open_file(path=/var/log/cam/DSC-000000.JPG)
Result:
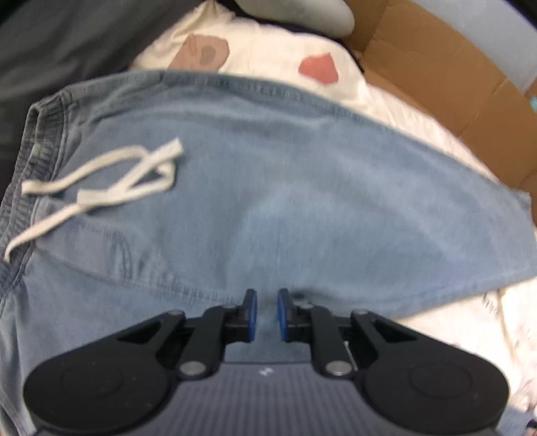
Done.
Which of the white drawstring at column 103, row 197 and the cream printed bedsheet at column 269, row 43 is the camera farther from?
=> cream printed bedsheet
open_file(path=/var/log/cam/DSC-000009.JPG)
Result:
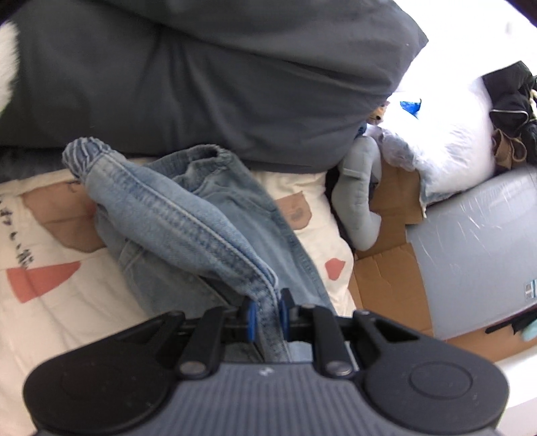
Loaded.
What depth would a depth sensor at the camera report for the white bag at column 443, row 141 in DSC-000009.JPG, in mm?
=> 533
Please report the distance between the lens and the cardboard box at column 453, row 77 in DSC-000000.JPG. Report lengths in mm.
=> 342
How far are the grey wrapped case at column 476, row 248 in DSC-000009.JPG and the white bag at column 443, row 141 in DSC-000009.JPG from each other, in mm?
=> 337
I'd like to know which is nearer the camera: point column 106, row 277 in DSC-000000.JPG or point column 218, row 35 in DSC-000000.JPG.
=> point column 106, row 277 in DSC-000000.JPG
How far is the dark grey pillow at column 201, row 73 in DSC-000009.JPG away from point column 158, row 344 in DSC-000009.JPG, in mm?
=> 294
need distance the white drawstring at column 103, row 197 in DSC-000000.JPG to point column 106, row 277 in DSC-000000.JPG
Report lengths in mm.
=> 70
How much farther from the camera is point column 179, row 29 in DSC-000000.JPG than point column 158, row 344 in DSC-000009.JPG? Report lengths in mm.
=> 181
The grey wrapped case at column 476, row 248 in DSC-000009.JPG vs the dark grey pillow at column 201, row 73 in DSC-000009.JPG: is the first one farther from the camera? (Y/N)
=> Y.
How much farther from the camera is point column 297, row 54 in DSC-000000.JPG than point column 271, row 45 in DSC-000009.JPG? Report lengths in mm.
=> 40
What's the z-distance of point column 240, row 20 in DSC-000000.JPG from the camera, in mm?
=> 284
